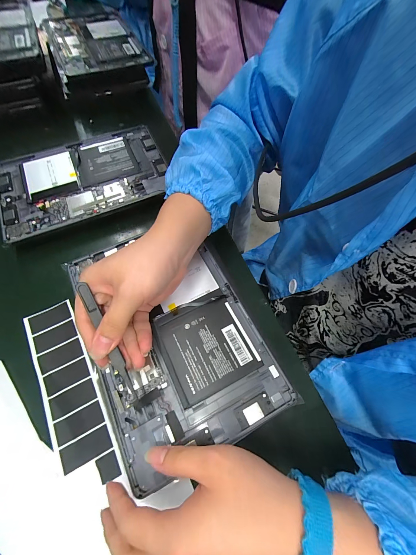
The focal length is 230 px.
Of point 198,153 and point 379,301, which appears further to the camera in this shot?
point 198,153

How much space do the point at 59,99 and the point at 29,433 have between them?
0.582 metres

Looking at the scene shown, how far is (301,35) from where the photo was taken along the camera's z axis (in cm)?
20.6

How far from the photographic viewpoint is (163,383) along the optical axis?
0.235 meters

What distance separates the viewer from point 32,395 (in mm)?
268

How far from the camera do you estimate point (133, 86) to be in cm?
49.5

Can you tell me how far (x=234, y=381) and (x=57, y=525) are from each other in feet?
0.706

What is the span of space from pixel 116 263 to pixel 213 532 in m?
0.194

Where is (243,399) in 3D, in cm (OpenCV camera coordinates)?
(3.5, 12.1, 22.8)

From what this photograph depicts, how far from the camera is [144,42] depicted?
3.510 feet

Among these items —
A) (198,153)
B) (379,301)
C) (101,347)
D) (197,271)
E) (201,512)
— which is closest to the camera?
(201,512)

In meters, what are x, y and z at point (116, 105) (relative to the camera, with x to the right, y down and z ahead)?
(-0.191, -0.358, 0.500)

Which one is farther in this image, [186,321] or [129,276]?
[186,321]

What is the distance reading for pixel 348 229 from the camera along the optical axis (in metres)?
0.211

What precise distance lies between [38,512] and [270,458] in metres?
0.238

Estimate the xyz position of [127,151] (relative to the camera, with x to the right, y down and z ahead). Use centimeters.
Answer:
(-13.8, -21.5, 41.0)

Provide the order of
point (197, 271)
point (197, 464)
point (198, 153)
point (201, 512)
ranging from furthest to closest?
point (197, 271) > point (198, 153) > point (197, 464) > point (201, 512)

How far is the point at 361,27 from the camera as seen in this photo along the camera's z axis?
0.156 m

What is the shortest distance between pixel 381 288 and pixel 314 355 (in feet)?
0.542

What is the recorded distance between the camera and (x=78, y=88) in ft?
1.547

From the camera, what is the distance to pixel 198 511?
0.476 ft

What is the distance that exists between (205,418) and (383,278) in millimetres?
207

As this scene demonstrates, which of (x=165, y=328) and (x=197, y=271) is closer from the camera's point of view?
(x=165, y=328)
